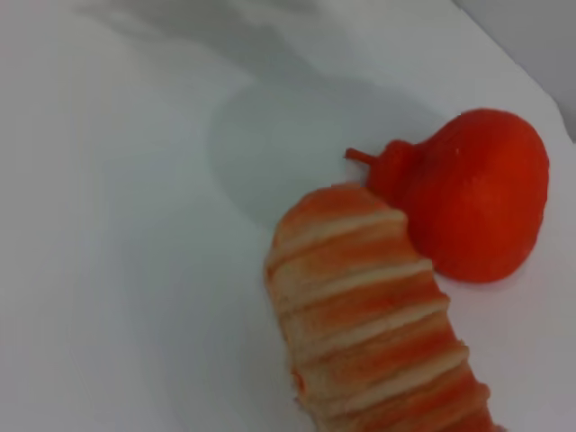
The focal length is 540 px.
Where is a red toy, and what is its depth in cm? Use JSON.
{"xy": [476, 198], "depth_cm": 21.3}
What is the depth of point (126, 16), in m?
0.312
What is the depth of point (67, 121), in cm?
24.9
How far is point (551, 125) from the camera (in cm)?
34.8
